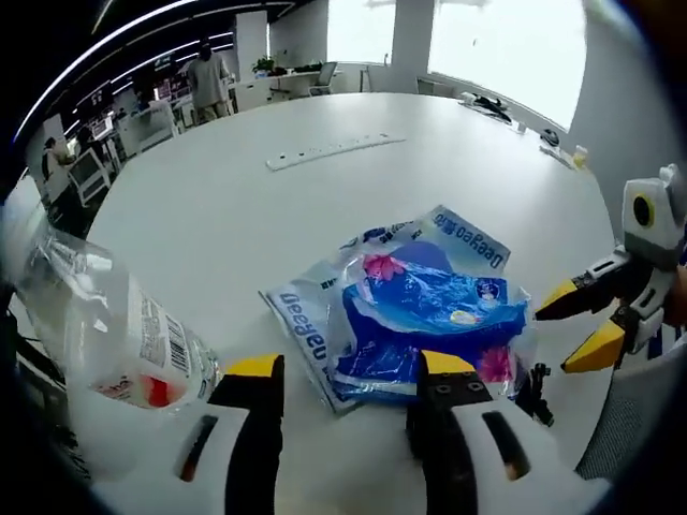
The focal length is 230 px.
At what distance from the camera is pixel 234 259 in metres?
0.21

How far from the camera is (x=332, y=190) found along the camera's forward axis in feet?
0.95

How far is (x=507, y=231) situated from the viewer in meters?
0.26

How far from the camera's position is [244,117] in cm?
58.6

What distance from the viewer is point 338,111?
588mm

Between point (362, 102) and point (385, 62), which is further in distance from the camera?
point (385, 62)

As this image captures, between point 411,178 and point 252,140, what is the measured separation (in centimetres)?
35.8

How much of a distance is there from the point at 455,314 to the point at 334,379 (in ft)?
0.30

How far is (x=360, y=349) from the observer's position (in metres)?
0.13

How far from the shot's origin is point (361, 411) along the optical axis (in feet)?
0.42

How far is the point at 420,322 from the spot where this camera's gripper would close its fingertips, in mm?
48

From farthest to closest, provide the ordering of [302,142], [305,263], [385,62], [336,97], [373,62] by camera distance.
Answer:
1. [373,62]
2. [385,62]
3. [336,97]
4. [302,142]
5. [305,263]

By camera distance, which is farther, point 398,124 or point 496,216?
point 398,124

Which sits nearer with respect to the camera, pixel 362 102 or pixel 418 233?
pixel 418 233

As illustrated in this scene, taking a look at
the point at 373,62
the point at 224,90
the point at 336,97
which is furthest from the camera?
the point at 373,62

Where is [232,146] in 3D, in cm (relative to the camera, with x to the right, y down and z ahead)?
(-26.1, -24.1, 41.0)

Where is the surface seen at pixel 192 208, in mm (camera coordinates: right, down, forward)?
(-229, -68, 266)

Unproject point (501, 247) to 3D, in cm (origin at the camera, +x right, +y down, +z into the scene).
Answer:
(15.2, -0.8, 19.1)

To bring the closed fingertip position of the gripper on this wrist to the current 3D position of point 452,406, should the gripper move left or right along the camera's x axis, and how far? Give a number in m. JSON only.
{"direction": "right", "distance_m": 0.038}

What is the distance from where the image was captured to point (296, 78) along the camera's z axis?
2465mm

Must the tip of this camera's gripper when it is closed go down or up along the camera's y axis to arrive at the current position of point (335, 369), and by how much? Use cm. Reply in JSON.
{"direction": "down", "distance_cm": 2.0}

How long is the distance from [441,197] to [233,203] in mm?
287

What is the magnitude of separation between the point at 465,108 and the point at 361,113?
0.81 metres

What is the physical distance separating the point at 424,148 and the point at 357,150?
0.480ft

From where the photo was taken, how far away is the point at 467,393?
66mm

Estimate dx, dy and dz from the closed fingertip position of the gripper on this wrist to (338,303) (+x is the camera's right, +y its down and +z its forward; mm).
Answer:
(-5, -22, 10)

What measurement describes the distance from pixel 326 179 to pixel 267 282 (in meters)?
0.18
